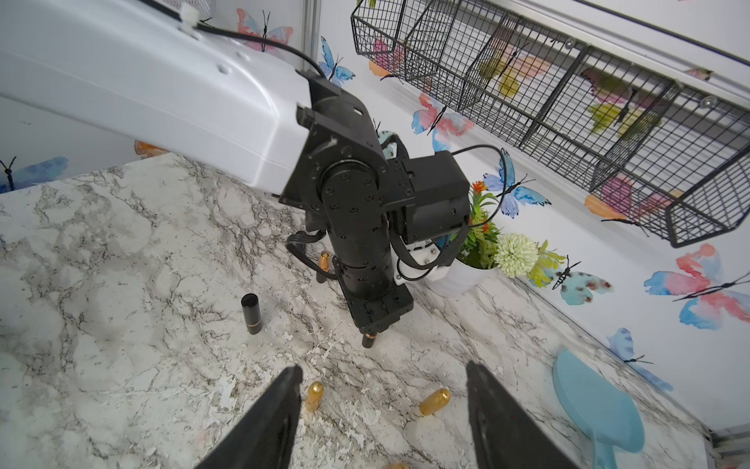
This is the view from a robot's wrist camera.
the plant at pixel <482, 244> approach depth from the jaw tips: 315mm
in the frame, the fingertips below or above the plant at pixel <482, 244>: Below
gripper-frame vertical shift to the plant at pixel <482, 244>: 119mm down
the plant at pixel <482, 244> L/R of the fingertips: Right
